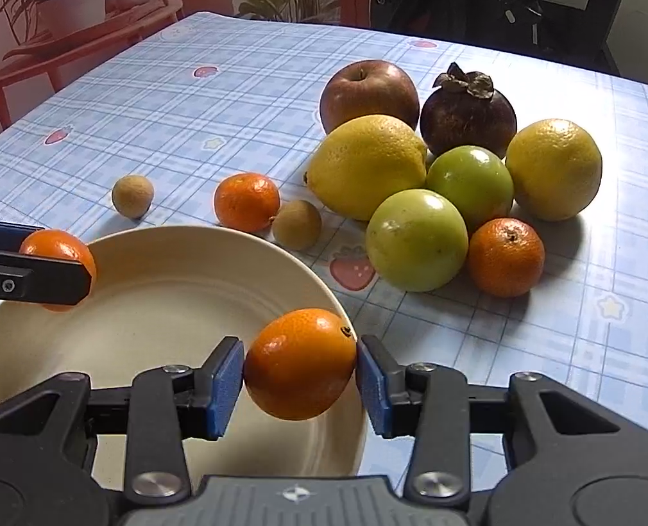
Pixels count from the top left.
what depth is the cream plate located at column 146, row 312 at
Roughly 0.230 meters from the viewpoint.
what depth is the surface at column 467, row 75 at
Roughly 0.269 meters from the viewpoint.
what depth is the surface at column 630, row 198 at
Roughly 0.258 meters from the viewpoint.
